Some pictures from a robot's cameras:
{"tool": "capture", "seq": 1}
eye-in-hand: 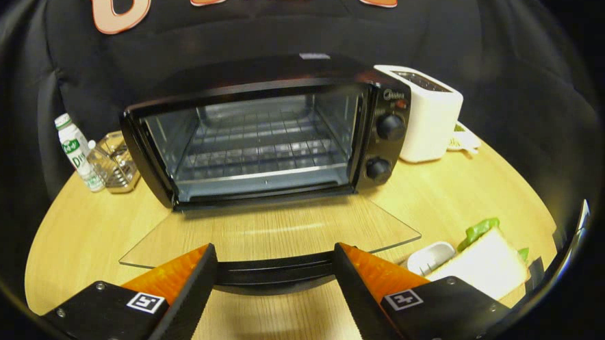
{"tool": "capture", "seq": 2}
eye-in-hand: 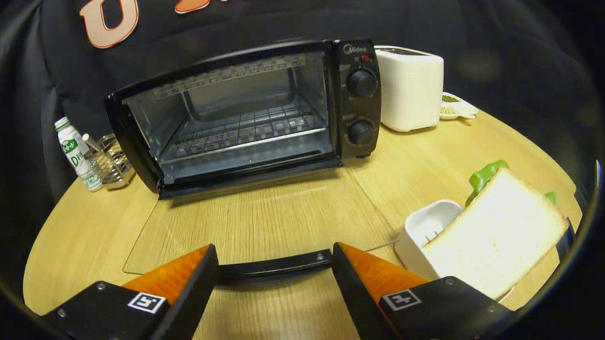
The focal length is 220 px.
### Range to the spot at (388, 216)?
roughly 24.5 cm

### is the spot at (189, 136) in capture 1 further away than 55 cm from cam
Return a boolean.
false

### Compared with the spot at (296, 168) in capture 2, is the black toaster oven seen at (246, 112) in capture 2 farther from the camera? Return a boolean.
true

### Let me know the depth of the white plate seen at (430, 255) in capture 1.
roughly 20.8 cm

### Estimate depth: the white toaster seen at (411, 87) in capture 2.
roughly 31.5 cm

